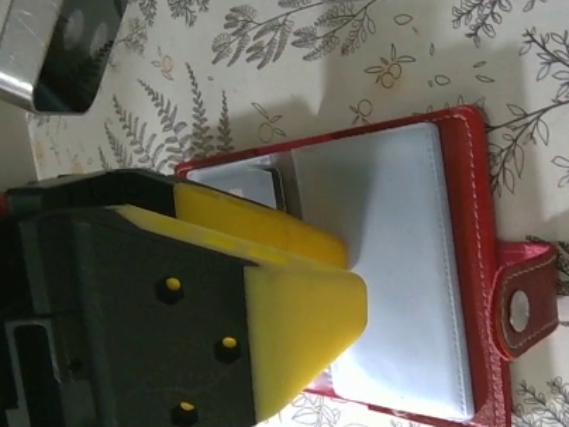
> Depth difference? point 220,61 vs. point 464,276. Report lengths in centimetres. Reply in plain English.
Point 220,61 is farther from the camera than point 464,276 by 8.0 cm.
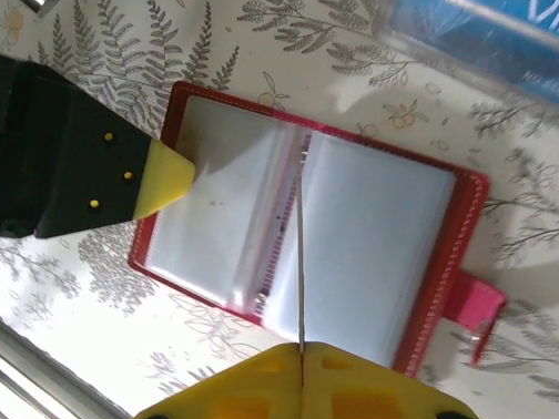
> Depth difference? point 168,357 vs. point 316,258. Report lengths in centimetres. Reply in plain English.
Point 168,357 is farther from the camera than point 316,258 by 5.6 cm.
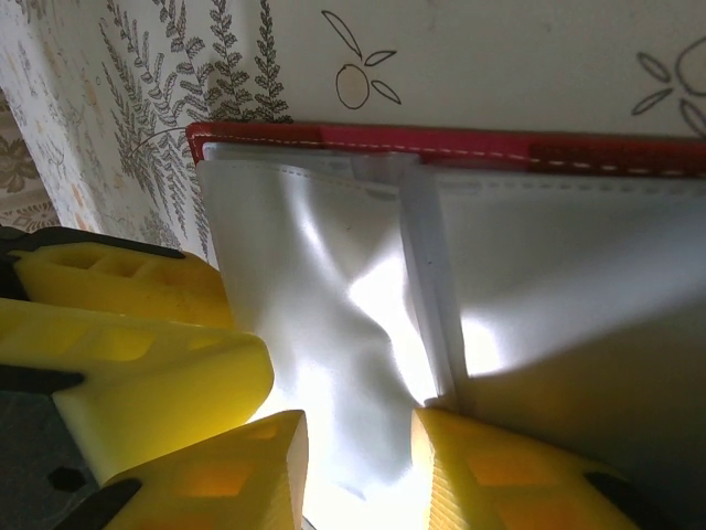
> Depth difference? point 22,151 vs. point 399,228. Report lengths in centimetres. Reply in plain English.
Point 22,151 is farther from the camera than point 399,228 by 42.8 cm.
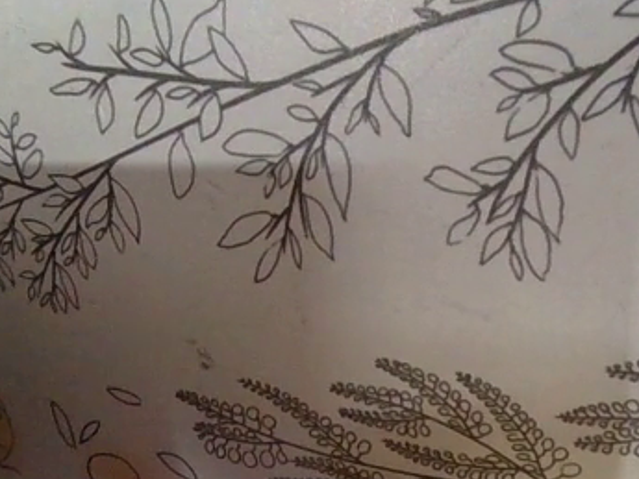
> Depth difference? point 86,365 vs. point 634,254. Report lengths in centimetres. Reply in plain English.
Point 86,365 is farther from the camera than point 634,254 by 3.3 cm.
